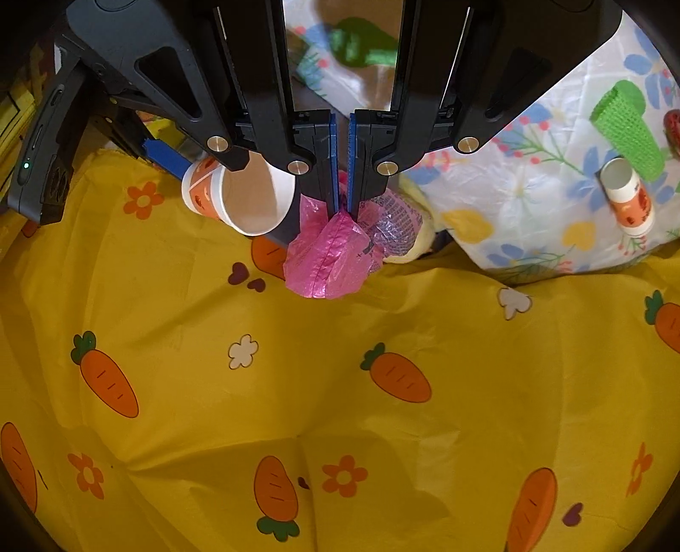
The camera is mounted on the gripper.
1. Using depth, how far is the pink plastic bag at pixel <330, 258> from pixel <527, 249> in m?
Roughly 0.347 m
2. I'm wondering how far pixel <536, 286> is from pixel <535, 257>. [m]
Roughly 0.045 m
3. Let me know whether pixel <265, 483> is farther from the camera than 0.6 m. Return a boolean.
False
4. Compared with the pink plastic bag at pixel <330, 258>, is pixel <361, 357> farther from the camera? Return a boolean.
True
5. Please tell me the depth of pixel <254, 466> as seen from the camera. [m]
Roughly 0.357 m
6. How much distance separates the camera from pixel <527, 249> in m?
Roughly 0.314 m
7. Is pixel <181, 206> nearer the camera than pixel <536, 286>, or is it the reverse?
Pixel <536, 286>
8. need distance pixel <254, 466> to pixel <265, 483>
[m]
Roughly 0.040 m
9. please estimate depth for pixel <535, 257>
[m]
Roughly 0.318 m
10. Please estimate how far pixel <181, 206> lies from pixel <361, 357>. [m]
Roughly 0.480 m
